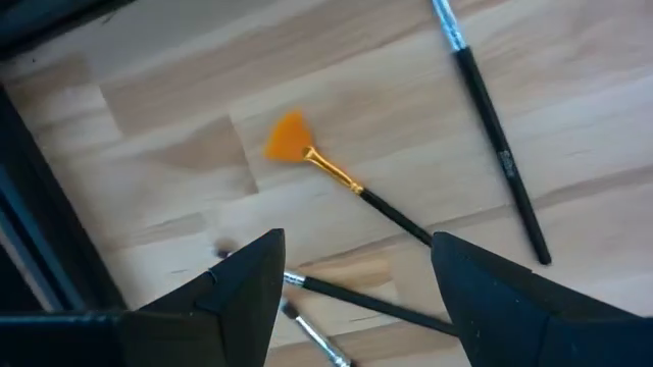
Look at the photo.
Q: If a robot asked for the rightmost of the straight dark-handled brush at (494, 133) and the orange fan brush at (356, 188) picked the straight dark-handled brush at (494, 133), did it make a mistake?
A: no
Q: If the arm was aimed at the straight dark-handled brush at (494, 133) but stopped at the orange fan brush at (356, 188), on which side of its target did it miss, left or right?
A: left
